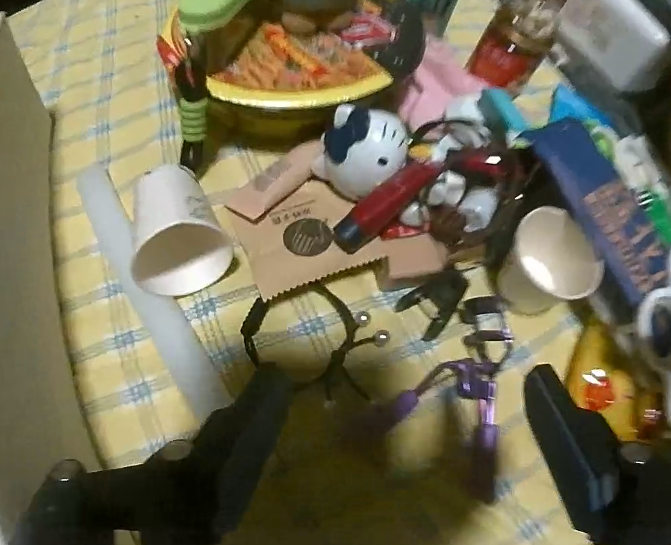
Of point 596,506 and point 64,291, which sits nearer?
point 596,506

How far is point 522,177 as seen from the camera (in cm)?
20.8

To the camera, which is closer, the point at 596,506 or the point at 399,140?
the point at 596,506

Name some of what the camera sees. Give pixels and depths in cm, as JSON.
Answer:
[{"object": "brown paper bag", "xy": [309, 240], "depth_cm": 20.7}, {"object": "navy pouch", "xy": [606, 214], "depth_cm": 18.6}, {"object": "white tube", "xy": [164, 330], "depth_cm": 19.9}, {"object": "round snack tin", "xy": [309, 72], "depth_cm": 20.8}, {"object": "yellow checked tablecloth", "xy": [78, 250], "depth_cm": 21.2}]

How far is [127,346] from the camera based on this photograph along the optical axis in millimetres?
197

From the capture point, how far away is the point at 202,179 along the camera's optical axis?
0.23 metres

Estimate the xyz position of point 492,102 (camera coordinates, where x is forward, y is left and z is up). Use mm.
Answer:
(223, -91, 103)

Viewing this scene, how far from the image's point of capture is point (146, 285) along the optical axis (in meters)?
0.20

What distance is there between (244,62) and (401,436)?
0.695 feet

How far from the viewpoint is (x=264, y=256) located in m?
0.20

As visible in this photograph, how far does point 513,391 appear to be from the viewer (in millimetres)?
206

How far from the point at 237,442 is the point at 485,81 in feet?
0.96

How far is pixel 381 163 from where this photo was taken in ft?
0.64

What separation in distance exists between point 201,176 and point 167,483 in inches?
7.43

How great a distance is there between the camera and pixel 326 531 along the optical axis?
17.4 cm

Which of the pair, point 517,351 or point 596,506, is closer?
point 596,506

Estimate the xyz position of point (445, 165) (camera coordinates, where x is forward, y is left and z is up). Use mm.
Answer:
(210, -57, 57)

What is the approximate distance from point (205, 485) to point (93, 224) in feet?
0.65
